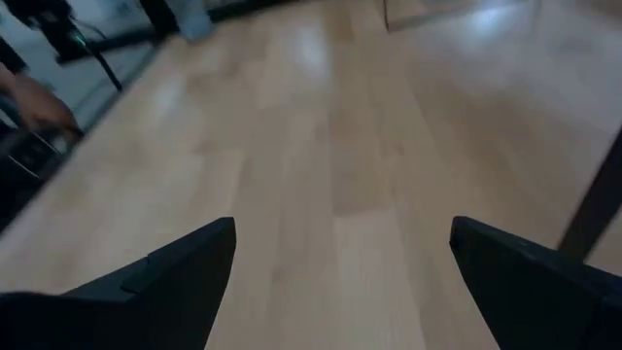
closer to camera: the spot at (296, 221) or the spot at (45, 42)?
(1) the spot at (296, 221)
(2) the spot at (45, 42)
(1)

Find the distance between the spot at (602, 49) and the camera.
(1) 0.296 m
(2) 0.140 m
(1)

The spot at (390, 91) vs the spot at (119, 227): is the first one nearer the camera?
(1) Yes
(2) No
(2)

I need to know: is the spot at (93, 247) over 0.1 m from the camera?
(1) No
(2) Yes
(2)

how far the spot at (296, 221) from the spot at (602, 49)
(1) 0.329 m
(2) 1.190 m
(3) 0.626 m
(1)

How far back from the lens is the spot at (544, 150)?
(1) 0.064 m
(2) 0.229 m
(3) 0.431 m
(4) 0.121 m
(2)

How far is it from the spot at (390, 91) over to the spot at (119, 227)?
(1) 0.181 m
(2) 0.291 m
(2)

